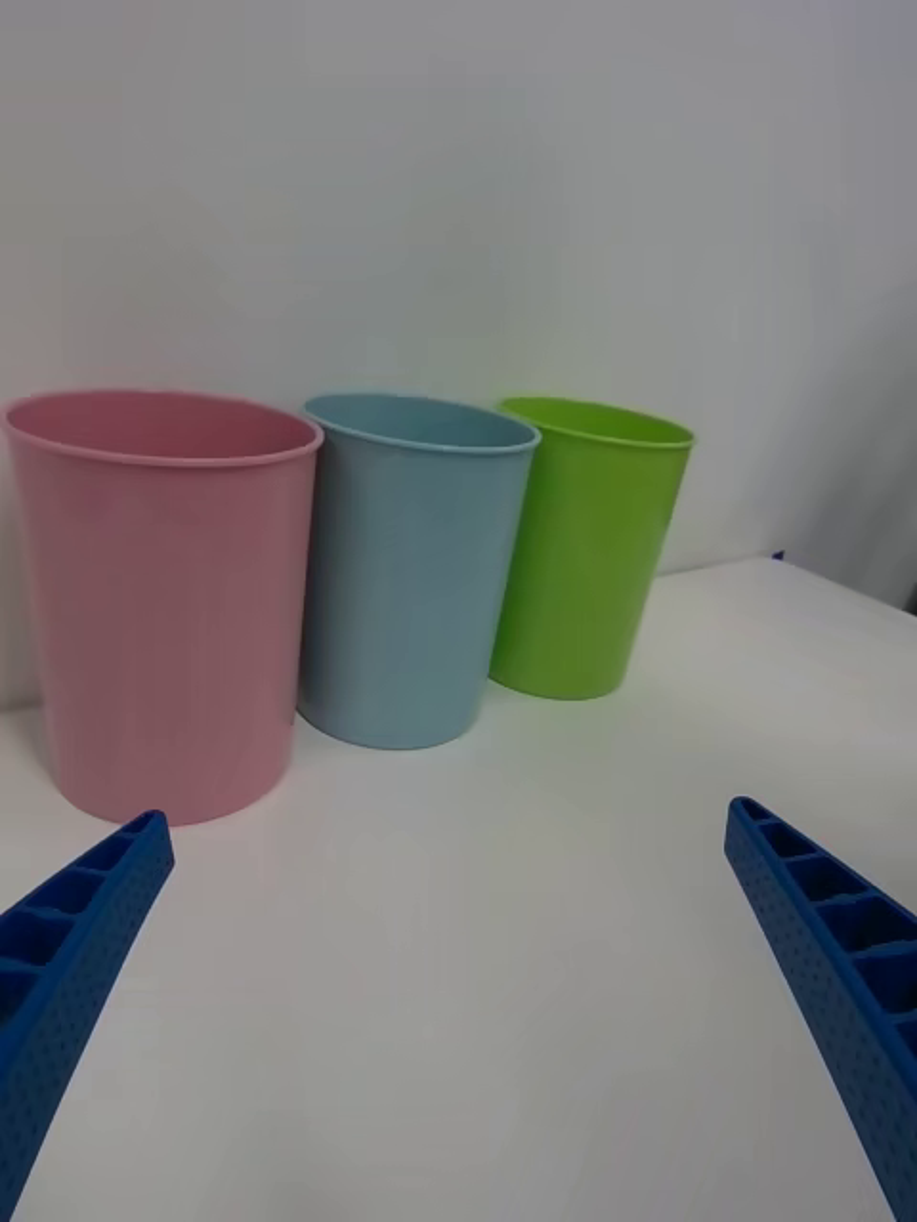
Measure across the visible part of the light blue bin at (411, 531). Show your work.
Physical size ~ 27.1 cm
Edges: (414, 746), (423, 399)
Size in pixels = sqrt((423 - 414)**2 + (746 - 399)**2) = 347 px
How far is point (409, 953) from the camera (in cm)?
38.0
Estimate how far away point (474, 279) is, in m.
0.604
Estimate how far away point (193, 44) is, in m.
0.429
